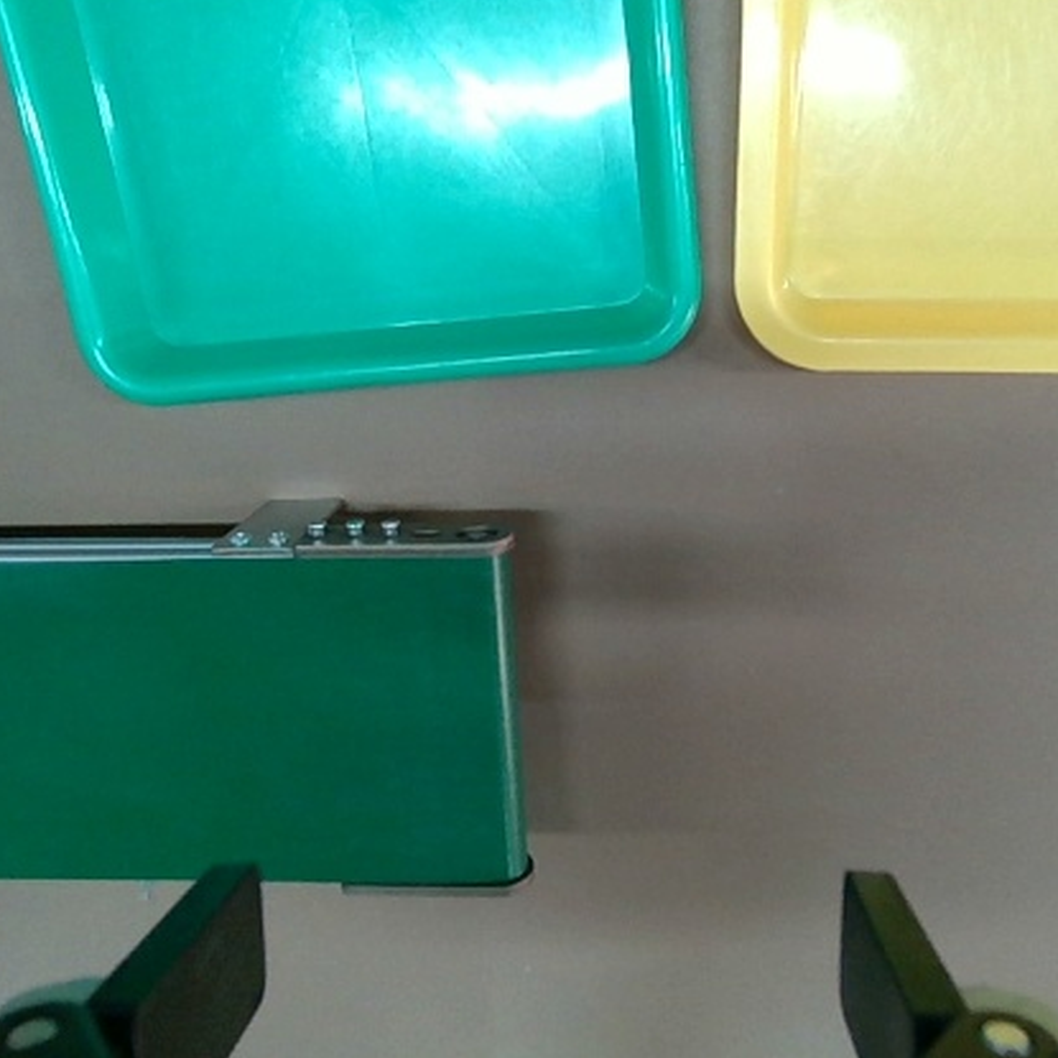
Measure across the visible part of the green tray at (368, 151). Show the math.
Physical span: about 25.1 cm
Edges: (33, 165), (684, 118)
Span in the image = sqrt((684 - 33)^2 + (165 - 118)^2) = 653 px
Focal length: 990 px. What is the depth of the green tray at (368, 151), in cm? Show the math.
Distance = focal length * physical span / span in the image = 990 * 25.1 / 653 = 38.1 cm
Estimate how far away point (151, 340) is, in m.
0.414
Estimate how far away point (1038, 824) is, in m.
0.484
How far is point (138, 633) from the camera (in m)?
0.389
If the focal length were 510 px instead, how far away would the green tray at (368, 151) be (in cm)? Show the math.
Distance = focal length * physical span / span in the image = 510 * 25.1 / 653 = 19.6 cm
